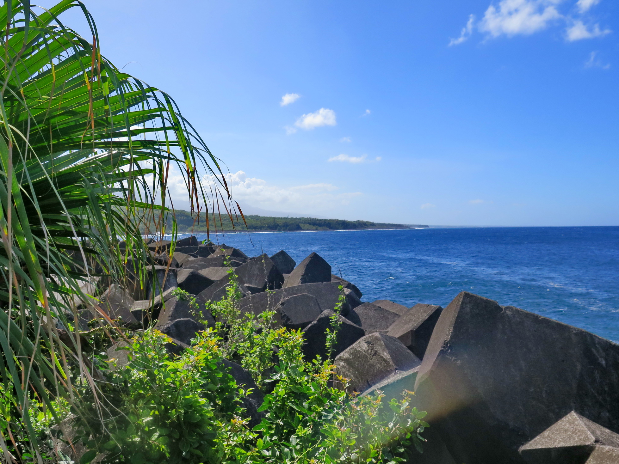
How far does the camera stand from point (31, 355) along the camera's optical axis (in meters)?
1.03

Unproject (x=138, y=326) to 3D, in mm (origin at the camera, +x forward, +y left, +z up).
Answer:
(4705, 2110, -1172)

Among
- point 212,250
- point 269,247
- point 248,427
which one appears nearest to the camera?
point 248,427

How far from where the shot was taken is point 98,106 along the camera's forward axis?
70.0 inches

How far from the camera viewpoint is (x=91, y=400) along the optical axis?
5.44ft

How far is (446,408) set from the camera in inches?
119

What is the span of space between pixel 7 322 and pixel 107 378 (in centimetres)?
82

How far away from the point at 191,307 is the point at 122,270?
344cm

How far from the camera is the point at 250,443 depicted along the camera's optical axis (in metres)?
2.58

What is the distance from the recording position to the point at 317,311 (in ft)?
21.0

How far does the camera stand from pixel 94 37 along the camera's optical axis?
145 cm

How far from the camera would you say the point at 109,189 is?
5.77 feet

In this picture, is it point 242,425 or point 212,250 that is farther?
point 212,250

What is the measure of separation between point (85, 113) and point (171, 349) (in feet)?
8.35

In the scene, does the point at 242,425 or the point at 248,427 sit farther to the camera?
the point at 248,427

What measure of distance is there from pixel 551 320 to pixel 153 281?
2.90 meters

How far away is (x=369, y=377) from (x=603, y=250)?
71798 mm

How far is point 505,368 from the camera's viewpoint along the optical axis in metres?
2.97

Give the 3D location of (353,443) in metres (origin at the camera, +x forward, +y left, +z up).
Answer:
(1.71, -0.20, -0.95)

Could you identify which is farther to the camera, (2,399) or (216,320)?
(216,320)

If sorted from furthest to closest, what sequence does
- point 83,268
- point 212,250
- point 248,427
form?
point 212,250 → point 248,427 → point 83,268

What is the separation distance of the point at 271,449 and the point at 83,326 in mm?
1682

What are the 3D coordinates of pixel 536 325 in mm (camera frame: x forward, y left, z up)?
(2992, -1788, -736)
